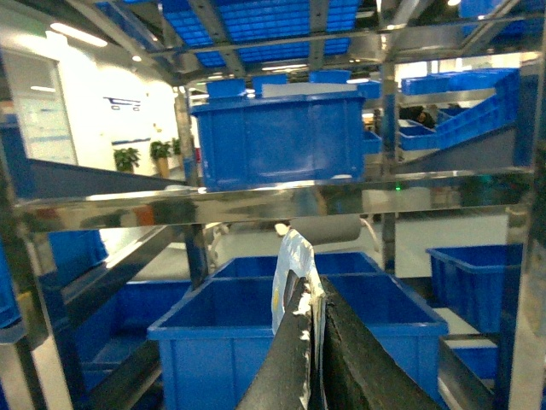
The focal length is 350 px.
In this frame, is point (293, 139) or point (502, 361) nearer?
point (502, 361)

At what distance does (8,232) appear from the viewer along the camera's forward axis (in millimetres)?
451

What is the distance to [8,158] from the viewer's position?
0.432m

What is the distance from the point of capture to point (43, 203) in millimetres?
446

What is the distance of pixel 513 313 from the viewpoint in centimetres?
43.0

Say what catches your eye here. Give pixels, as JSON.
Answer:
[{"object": "conveyor", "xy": [257, 201]}]

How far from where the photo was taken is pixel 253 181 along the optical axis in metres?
0.705

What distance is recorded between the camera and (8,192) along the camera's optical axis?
43.7cm

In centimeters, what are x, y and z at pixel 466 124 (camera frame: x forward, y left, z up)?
(86.3, -46.1, 22.3)

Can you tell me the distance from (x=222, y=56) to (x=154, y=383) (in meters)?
0.827

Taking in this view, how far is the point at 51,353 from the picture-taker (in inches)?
19.36

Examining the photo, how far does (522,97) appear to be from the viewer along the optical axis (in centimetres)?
38.1

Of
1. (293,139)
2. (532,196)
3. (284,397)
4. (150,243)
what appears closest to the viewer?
(284,397)

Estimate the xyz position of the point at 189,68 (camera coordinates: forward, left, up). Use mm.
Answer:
(1016, 276, 428)

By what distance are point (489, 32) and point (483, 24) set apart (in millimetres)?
47

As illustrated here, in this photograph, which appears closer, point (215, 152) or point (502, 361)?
point (502, 361)

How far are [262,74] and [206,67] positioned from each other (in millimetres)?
169

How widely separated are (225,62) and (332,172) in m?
0.534
